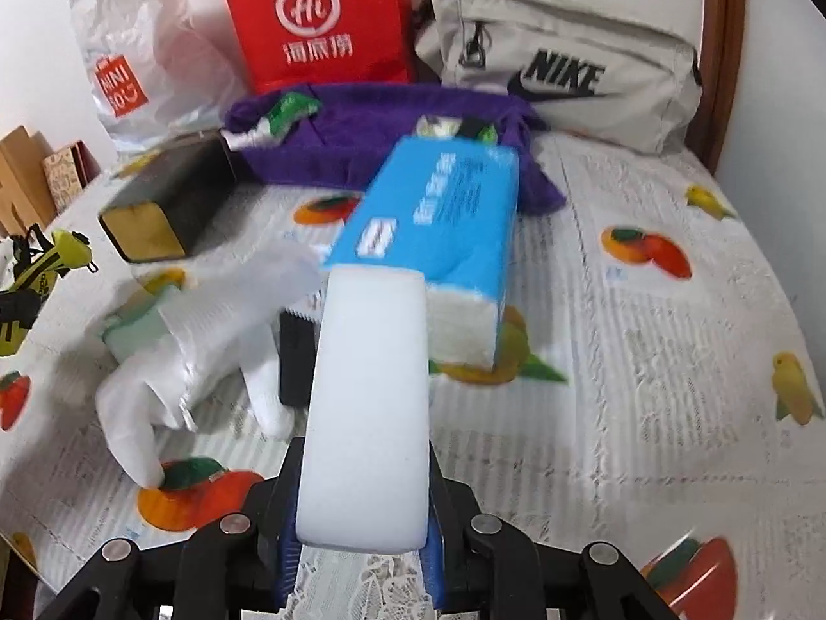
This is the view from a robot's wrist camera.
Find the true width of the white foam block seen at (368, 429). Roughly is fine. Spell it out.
three centimetres
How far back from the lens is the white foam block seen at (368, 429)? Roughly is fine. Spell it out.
nine centimetres
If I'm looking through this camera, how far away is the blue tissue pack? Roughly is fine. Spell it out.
nineteen centimetres
